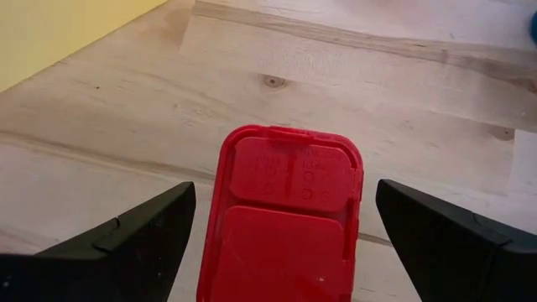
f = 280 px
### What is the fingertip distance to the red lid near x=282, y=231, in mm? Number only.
25

